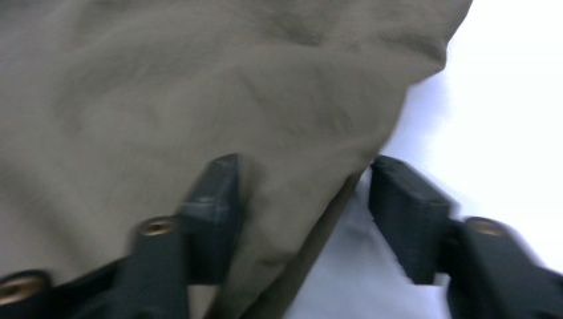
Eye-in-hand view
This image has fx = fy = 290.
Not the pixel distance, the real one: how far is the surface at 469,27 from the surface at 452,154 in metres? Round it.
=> I get 0.08 m.
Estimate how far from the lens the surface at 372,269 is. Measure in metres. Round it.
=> Roughly 0.11 m.
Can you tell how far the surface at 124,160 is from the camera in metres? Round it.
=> About 0.15 m.
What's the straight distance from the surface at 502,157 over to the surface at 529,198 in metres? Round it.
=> Straight line: 0.02 m.
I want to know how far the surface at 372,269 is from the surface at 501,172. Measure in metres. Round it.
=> Roughly 0.08 m in a straight line.
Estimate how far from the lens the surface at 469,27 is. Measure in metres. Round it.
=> Around 0.16 m.
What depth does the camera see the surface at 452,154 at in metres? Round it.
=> Roughly 0.14 m from the viewpoint.
